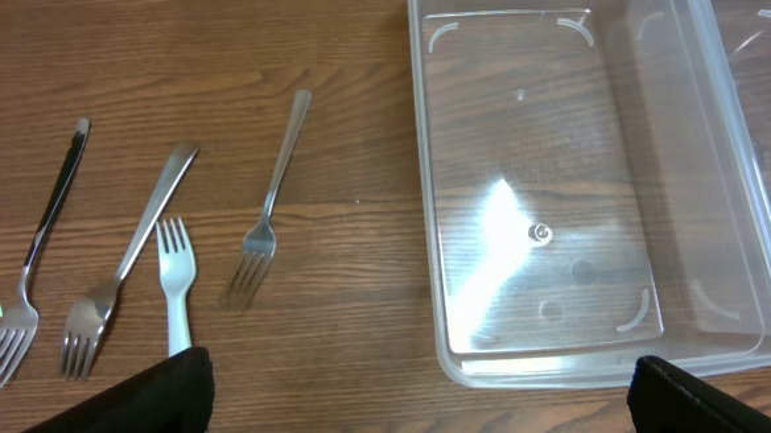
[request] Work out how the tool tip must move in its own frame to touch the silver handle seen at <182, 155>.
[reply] 7.5 inches to the left, then 1.2 inches down, then 9.9 inches forward.
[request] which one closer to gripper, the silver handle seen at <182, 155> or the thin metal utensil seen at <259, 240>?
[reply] The thin metal utensil.
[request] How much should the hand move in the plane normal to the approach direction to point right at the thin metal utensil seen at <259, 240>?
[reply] 4.8 inches to the left, then 3.3 inches down.
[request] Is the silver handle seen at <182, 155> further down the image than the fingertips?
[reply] No.
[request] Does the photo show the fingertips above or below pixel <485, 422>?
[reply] Above.
